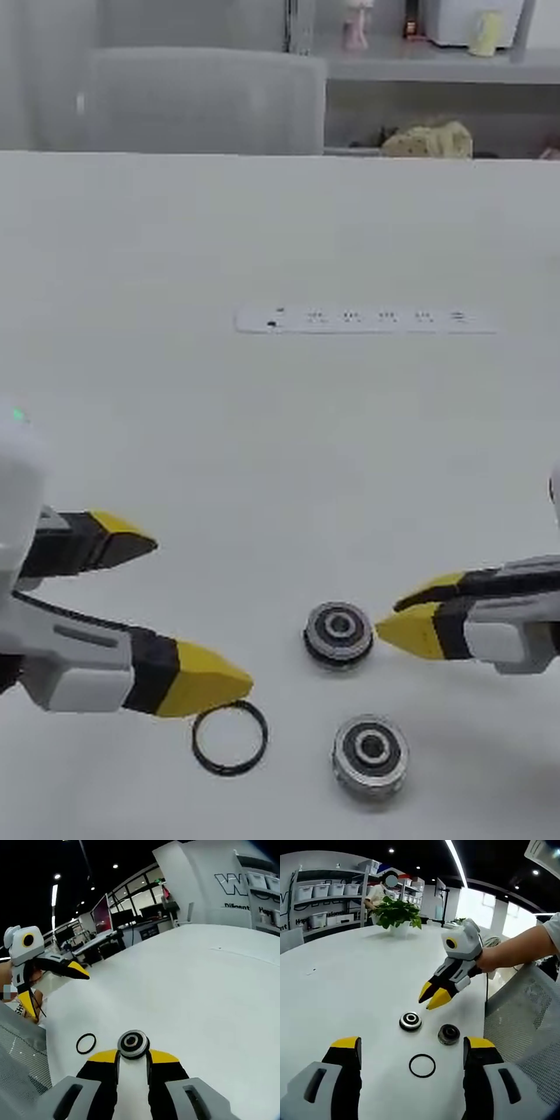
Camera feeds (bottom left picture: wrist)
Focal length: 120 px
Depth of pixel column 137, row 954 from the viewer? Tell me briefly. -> Close to 542 millimeters.
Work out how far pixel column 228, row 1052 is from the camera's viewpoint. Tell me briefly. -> Somewhere near 107 millimeters.
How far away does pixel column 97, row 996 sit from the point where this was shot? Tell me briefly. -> About 319 millimeters.
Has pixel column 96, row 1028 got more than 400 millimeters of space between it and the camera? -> No
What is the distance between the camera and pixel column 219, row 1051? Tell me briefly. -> 114 millimeters or so.
